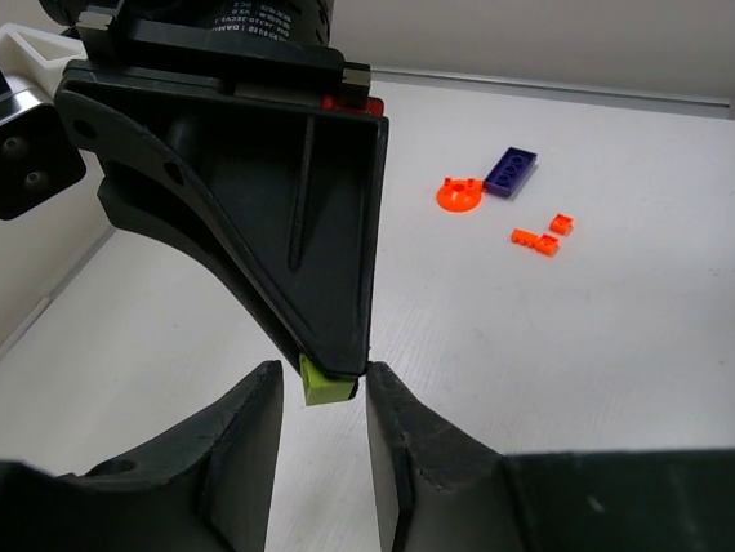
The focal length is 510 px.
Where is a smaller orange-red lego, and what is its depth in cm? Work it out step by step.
Pixel: (460, 194)
Edge pixels: (437, 193), (481, 196)
Span in pixels = √((481 - 437)² + (196 - 193)²) = 44 px
True span ≈ 4.5 cm
Depth = focal length × true span / span in pixels = 510 × 4.5 / 44 = 52.2 cm
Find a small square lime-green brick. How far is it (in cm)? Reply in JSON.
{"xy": [324, 390], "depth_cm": 14.4}
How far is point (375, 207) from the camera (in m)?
0.154
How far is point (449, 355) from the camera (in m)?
0.430
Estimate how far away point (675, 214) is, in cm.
47.1
